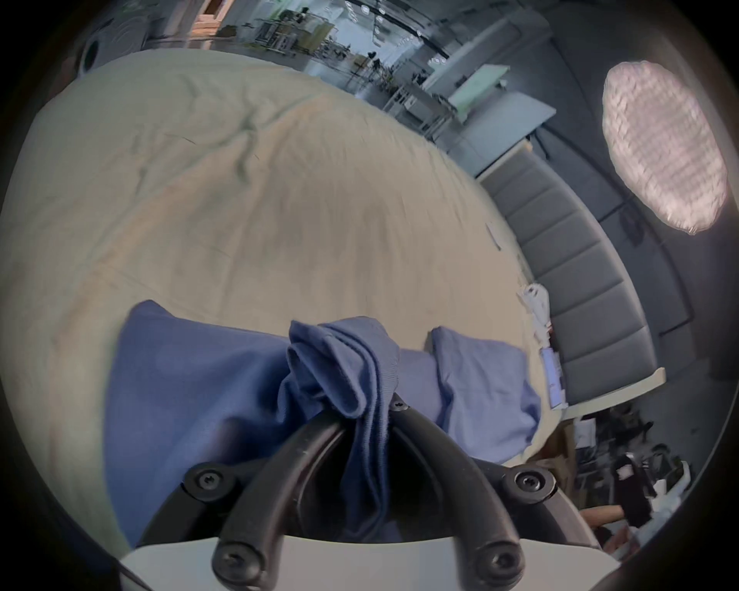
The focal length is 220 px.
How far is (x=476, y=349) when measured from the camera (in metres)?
0.23

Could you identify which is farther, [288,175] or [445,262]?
[445,262]

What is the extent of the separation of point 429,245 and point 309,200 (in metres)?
0.18

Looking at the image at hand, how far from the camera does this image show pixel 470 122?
2.52 meters

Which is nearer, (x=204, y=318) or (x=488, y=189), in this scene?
(x=204, y=318)

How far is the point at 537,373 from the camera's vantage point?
0.37 m

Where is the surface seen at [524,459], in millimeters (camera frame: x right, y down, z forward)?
(248, 263, 228)

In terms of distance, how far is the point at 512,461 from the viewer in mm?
209

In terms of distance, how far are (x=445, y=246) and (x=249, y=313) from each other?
0.30 m

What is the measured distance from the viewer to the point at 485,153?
7.140 ft

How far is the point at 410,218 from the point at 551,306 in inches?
26.26

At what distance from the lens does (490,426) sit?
178 mm

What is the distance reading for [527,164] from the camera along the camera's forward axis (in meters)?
0.73

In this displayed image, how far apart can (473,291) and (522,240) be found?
66.2 centimetres

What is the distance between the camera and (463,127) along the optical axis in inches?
104.59

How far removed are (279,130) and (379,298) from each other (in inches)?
10.32

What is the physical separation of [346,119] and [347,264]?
40.1 cm

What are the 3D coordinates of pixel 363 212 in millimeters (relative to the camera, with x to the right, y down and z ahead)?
(-7, -97, 241)

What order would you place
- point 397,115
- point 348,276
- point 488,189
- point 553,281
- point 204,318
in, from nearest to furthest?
point 204,318, point 348,276, point 553,281, point 488,189, point 397,115

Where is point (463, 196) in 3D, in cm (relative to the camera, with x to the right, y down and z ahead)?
(28.6, -30.6, 58.5)

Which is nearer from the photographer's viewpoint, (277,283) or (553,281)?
(277,283)

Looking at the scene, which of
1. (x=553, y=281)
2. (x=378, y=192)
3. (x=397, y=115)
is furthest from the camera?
(x=397, y=115)

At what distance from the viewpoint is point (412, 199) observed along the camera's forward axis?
0.34 metres
